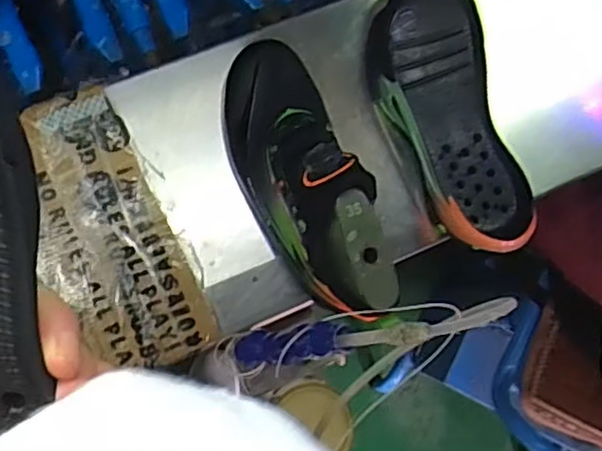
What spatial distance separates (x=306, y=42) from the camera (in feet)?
1.941

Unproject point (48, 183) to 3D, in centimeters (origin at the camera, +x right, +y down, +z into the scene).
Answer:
(-20.8, -3.5, 54.1)

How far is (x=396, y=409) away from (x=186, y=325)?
853mm

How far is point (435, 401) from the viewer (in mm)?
1286

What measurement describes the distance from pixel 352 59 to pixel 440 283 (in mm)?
721

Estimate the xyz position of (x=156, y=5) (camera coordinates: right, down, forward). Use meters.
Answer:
(-0.133, -0.202, 0.607)

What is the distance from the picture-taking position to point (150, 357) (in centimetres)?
54.0

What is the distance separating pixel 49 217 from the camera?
539mm

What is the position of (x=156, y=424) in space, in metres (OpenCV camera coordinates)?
(-0.039, 0.054, 0.176)

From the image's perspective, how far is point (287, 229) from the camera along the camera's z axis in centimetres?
52.1

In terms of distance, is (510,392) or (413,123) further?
(510,392)

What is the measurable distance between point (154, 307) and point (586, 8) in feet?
3.303

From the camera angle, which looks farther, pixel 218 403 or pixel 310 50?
pixel 310 50

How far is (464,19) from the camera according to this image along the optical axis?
0.589 meters

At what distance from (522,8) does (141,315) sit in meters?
1.045

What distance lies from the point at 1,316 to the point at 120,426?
5.5 cm

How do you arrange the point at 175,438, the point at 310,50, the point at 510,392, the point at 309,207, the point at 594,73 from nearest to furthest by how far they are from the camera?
the point at 175,438, the point at 309,207, the point at 310,50, the point at 510,392, the point at 594,73

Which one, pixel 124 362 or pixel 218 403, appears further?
pixel 124 362

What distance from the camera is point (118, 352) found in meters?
0.537

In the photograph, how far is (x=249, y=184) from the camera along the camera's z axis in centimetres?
54.3

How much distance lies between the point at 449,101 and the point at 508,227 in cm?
12.4

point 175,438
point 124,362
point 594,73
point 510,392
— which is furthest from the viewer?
point 594,73

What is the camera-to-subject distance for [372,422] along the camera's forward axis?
1.316 m
